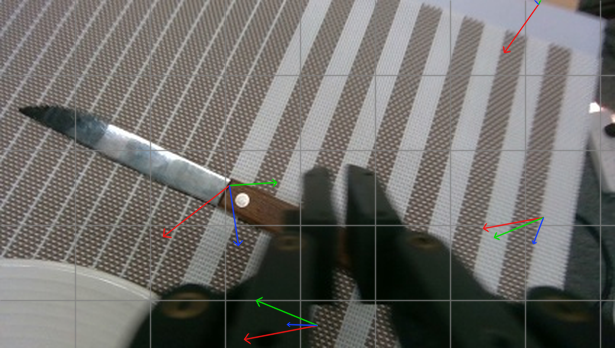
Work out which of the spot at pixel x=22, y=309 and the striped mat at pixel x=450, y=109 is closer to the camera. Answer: spot at pixel x=22, y=309
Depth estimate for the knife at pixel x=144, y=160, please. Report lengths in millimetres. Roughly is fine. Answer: 143
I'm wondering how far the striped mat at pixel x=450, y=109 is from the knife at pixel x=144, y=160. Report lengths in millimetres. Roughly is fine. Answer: 146
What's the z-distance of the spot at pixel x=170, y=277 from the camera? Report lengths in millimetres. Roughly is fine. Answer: 131
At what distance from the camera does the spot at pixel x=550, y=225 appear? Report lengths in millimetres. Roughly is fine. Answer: 140
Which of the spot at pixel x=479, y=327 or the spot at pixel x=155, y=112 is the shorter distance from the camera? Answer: spot at pixel x=479, y=327
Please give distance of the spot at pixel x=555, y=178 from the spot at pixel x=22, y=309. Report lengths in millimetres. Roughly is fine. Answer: 213
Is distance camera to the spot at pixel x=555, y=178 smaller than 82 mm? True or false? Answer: False.
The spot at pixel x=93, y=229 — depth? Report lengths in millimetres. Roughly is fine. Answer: 136
